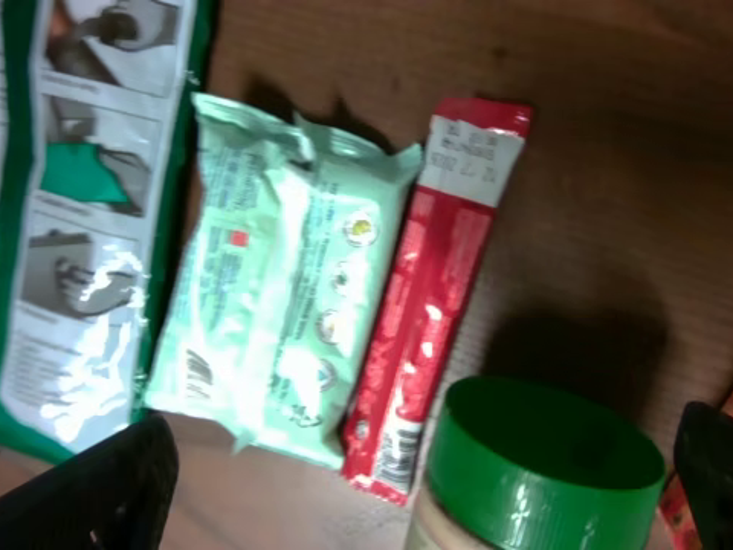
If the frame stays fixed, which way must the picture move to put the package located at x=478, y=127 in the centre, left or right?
left

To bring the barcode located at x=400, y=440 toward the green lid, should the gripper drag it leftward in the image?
no

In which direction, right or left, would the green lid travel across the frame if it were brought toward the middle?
left

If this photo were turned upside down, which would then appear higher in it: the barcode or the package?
the barcode

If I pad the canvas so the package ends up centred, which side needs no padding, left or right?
left

